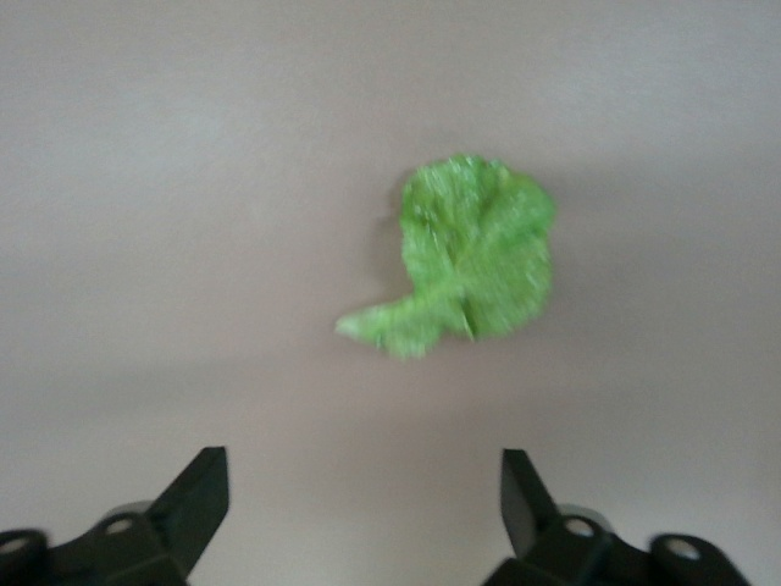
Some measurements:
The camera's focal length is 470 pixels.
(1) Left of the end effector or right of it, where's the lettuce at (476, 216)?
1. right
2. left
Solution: 1
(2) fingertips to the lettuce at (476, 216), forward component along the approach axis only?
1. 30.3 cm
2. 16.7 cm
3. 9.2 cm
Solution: 2
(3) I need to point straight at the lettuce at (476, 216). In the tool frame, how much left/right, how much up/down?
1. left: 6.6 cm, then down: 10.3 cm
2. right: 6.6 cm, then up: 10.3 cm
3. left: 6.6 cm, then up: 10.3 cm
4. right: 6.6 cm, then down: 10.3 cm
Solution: 2
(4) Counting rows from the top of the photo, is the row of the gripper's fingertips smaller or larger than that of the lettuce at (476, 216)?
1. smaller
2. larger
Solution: 2
